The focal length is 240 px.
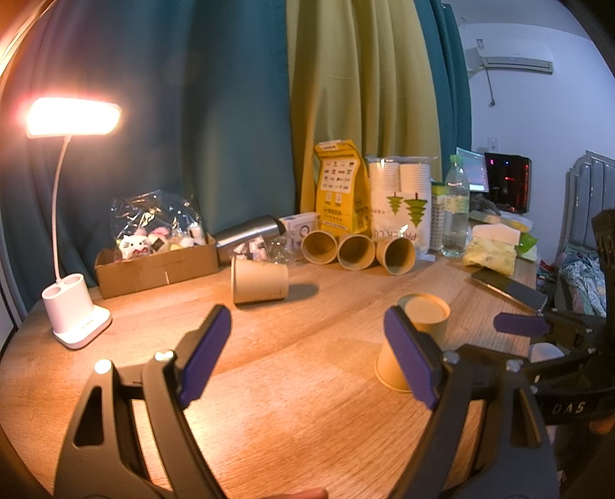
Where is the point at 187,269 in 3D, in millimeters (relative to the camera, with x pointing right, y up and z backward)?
(-226, -38, -416)

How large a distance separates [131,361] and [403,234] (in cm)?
53.1

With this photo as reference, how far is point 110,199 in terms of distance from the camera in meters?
0.35

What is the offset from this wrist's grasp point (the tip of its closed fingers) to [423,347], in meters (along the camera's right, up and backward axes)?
(0.047, -0.004, 0.052)

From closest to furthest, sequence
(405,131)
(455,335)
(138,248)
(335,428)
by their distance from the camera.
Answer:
(335,428)
(455,335)
(138,248)
(405,131)

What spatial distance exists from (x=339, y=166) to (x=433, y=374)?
21.54 inches

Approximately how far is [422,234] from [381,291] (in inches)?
7.52

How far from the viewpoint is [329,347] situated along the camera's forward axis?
0.25m

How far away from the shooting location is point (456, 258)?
0.47m

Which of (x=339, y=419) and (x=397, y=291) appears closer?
(x=339, y=419)

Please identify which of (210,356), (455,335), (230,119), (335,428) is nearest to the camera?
(210,356)

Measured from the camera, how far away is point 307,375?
21.2 centimetres

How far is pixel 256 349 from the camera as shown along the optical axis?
0.25 meters

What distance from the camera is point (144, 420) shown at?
13.2cm

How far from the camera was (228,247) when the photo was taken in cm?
46.7

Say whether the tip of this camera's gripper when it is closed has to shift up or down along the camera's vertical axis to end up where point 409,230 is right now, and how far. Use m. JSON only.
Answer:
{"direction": "up", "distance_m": 0.077}

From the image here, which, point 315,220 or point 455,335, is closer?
point 455,335

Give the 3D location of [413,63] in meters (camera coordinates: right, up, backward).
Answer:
(0.450, 0.771, -0.665)

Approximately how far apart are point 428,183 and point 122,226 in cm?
63.7

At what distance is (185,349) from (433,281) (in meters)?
0.42

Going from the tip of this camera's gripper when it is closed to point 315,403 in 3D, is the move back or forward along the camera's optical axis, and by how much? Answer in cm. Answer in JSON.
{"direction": "forward", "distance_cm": 4.7}

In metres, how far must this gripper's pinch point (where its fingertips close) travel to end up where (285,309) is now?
0.21

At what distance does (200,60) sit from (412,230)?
2.018ft

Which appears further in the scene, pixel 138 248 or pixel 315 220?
pixel 315 220

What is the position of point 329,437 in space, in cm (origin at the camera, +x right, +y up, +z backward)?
(1.9, -14.8, -14.1)

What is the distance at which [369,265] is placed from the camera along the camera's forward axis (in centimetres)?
47.0

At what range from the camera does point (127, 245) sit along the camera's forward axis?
0.33 m
